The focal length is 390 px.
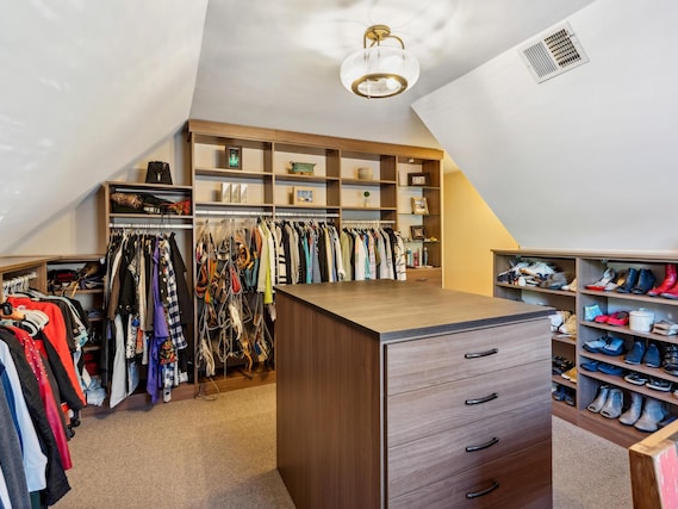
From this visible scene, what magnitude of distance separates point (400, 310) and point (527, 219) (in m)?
2.13

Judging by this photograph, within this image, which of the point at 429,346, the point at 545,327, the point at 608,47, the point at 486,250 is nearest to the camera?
the point at 429,346

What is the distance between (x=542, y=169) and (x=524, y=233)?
0.76 metres

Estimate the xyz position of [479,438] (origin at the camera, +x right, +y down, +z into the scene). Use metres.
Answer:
(0.49, 0.64, 1.33)

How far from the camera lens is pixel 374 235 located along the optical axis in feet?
13.0

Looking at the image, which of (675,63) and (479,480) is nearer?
(479,480)

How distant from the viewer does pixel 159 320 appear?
9.63 ft

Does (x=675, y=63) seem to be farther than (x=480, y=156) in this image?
No

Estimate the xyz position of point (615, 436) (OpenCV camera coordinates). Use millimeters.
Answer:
(1764, 1162, 2393)

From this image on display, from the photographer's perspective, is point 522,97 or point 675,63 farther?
point 522,97

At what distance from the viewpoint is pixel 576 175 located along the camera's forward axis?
2.47 metres

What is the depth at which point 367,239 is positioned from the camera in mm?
3884

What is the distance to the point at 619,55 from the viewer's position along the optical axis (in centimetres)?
181

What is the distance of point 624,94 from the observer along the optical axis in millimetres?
1921

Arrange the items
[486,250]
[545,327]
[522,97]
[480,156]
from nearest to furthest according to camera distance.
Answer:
[545,327] → [522,97] → [480,156] → [486,250]

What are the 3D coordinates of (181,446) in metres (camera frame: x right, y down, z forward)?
(-1.00, 1.23, 2.51)

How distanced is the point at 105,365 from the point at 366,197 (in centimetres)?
283

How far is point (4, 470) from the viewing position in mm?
998

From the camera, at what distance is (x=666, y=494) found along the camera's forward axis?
57cm

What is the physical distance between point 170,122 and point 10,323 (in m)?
1.99

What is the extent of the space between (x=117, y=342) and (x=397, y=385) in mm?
2522

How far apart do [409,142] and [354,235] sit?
118 centimetres

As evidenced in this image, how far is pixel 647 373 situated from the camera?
2309 mm
